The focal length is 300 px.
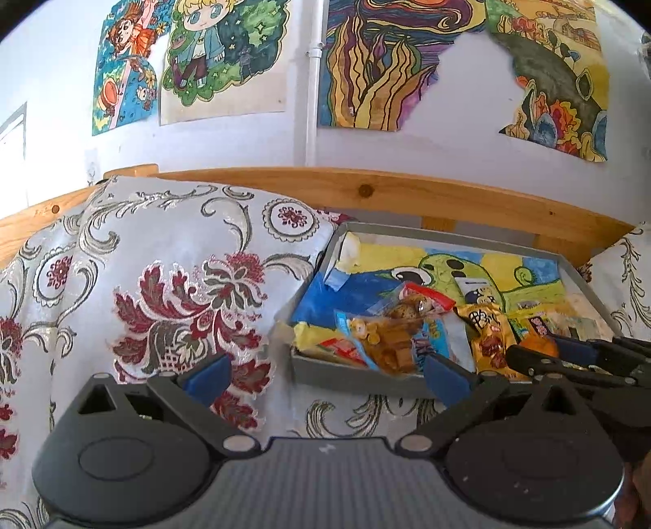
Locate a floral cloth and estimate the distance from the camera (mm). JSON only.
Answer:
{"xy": [162, 293], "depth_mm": 239}

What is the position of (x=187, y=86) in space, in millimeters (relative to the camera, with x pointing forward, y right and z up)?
(424, -260, 361)

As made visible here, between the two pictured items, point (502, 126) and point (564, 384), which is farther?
point (502, 126)

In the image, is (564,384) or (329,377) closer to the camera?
(564,384)

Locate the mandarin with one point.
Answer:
(542, 346)

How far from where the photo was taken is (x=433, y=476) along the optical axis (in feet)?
0.16

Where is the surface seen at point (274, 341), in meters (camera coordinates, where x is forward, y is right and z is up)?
(0.249, -0.046, -0.050)

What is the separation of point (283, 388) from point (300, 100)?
419 millimetres

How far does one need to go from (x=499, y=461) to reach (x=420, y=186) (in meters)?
0.39

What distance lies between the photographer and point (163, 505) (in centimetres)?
3.6

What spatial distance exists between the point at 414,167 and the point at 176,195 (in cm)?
34.6

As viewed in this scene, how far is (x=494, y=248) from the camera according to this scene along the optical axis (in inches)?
15.59

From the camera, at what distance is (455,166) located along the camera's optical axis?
42.3cm

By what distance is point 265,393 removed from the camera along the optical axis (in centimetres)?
23.1

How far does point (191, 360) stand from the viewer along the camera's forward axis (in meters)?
0.22

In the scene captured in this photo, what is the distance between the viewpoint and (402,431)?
21.4 centimetres

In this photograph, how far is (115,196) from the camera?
0.913ft

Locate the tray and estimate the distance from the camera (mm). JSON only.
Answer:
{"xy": [325, 366], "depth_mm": 218}

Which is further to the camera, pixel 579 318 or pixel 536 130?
pixel 536 130

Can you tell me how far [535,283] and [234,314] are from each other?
0.39 m
